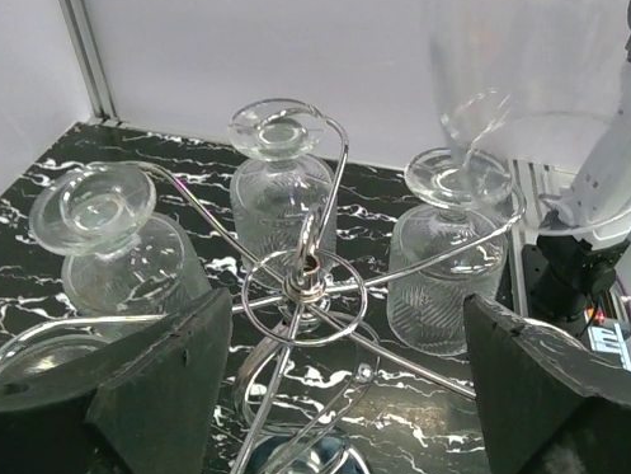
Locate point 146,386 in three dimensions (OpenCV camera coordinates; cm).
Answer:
(-2.9, 2.6, 8.8)

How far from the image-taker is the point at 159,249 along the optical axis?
0.259 m

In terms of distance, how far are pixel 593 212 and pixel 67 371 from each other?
0.509 metres

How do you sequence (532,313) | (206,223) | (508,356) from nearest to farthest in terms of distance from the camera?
1. (508,356)
2. (532,313)
3. (206,223)

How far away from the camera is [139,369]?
0.087 m

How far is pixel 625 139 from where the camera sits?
0.424 metres

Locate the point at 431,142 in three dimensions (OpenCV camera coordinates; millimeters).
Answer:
(204, -165, 859)

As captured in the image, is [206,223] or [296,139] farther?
[206,223]

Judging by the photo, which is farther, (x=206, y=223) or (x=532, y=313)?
(x=206, y=223)

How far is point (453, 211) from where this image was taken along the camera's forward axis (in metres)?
0.266

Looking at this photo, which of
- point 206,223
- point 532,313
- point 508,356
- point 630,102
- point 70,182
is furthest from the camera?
point 206,223

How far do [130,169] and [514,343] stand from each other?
210 mm

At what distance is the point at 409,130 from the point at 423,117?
0.034m

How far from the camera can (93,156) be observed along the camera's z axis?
2.686ft

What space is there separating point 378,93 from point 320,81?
0.099 m

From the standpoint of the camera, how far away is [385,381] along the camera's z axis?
1.800 feet

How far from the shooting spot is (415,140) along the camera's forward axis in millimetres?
862

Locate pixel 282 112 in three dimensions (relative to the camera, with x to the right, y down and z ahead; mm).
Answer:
(-19, -73, 293)

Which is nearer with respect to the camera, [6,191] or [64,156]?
[6,191]

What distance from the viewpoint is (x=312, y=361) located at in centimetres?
56.5

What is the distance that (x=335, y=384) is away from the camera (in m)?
0.546

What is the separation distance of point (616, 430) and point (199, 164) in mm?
799

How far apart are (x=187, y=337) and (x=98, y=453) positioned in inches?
1.48
